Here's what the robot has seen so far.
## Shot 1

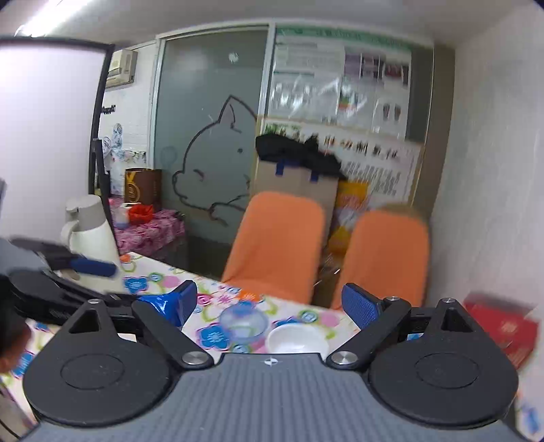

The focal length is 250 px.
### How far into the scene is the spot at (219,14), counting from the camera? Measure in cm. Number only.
112.1

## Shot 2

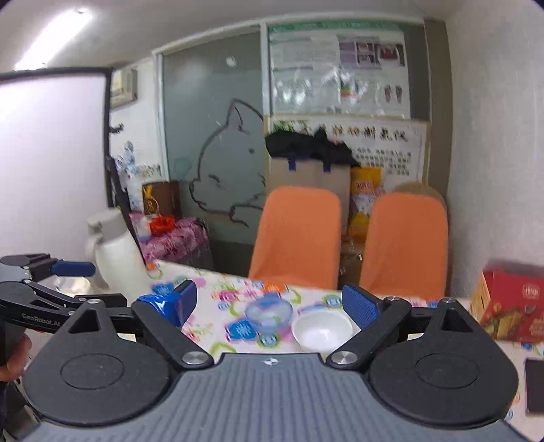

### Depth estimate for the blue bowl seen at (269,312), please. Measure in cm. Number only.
50.7

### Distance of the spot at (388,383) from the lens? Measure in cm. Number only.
4.3

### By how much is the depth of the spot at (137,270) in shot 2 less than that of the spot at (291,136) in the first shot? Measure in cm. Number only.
86.6

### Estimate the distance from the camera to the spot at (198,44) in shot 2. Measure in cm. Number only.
138.4

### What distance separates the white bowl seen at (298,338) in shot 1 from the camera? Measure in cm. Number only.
47.8

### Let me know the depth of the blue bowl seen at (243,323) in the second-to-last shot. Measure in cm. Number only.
51.8

